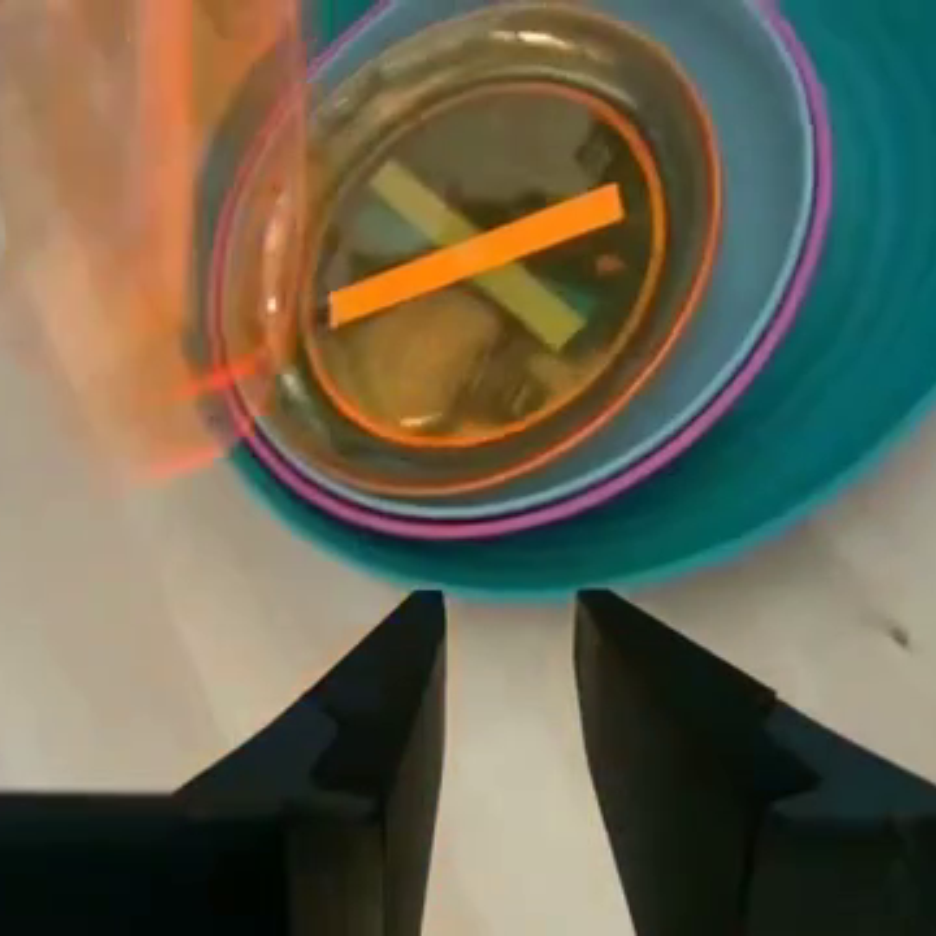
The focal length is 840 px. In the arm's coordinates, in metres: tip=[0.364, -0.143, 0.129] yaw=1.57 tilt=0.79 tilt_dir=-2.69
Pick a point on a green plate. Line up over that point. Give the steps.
Green plate: pixel (932, 66)
Where the gripper would land: (680, 705)
Offset right in the image ≈ 0.087 m
Offset up in the image ≈ 0.156 m
Image right, in the arm's axes = (cos(yaw), sin(yaw)) = (cos(1.57), sin(1.57)) = (0.001, 1.000)
Image up, in the arm's axes = (-sin(yaw), cos(yaw)) = (-1.000, 0.001)
Move = offset right × image right + offset up × image up = 0.087 × (0.001, 1.000) + 0.156 × (-1.000, 0.001) = (-0.156, 0.087) m
Goal = tip + move = (0.364, -0.143) + (-0.156, 0.087) = (0.208, -0.056) m
Distance to move = √((-0.156)² + 0.087²) = 0.179 m
Already lined up (within 0.02 m)? 0.179 ≥ 0.02, so no
